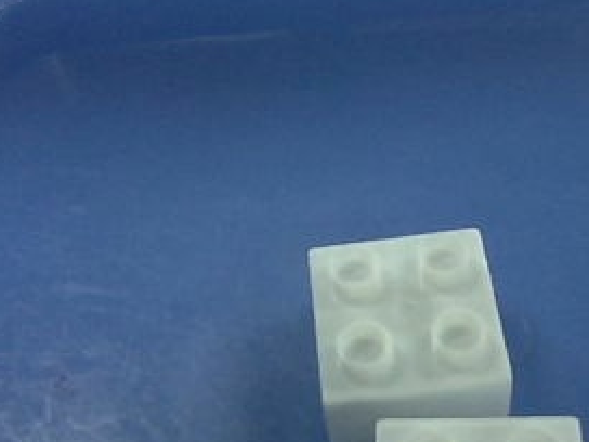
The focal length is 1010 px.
Find any free block and give the pixel. Don't guess: give can't see it if it isn't shown.
Answer: (408, 334)
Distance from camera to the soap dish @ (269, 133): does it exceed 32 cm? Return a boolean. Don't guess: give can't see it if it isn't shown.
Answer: can't see it
Can you see whether the spot at (219, 278) or the spot at (520, 5) is farther from the camera?
Answer: The spot at (520, 5)
